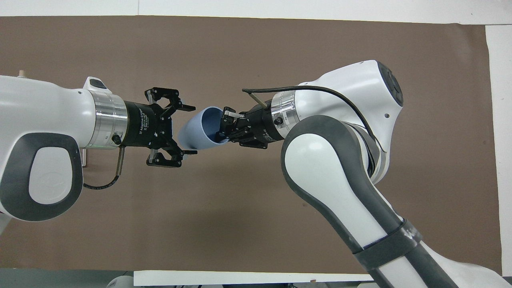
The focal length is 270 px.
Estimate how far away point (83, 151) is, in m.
0.842
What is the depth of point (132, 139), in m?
0.435
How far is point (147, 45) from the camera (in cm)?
87.9
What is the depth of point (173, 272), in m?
0.818
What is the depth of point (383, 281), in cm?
27.5
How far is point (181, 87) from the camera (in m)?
0.875
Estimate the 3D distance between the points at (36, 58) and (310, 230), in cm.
103.3
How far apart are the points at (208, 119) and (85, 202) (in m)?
0.539
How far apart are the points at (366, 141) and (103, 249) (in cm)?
82.8
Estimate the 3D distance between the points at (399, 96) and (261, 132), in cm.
21.7
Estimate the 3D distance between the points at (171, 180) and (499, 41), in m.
1.147
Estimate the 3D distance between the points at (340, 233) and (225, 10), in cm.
82.1
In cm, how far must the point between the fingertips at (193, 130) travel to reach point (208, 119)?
4.1
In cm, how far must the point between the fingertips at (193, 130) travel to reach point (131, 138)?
15.7
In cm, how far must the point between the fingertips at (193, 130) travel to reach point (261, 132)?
17.5
